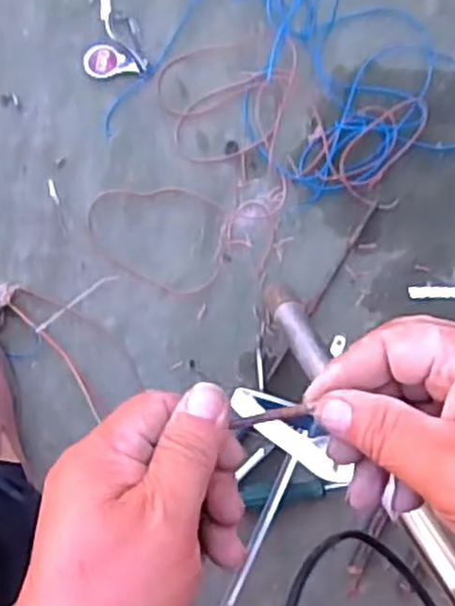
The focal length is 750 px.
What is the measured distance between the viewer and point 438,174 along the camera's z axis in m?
0.65

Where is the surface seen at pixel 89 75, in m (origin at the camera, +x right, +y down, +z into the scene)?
(-0.116, -0.185, 0.642)

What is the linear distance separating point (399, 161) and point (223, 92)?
15.6cm

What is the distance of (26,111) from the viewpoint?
644 millimetres

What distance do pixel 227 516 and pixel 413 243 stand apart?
15.75 inches

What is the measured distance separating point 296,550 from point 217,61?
425 millimetres

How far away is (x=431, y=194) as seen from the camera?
646mm

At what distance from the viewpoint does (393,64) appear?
2.099 feet

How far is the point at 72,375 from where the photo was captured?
0.66 meters

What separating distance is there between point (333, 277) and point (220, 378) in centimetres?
13.0

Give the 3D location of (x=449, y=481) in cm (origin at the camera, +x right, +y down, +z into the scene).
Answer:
(7.7, 6.3, 25.8)

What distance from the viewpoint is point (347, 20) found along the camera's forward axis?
25.34 inches

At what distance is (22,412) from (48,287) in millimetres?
115

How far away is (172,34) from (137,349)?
0.26 m

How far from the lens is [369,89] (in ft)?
2.11

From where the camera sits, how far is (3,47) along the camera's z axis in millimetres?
640

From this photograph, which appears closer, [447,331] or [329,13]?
[447,331]

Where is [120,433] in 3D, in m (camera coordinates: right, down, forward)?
(-0.043, 0.053, 0.294)

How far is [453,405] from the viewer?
10.88 inches
